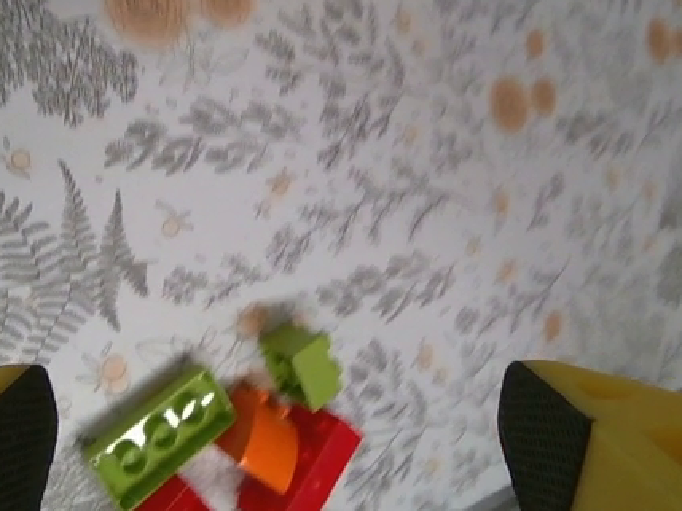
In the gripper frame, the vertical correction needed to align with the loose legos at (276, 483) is 0.180 m down.
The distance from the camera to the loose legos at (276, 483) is 0.280 m.
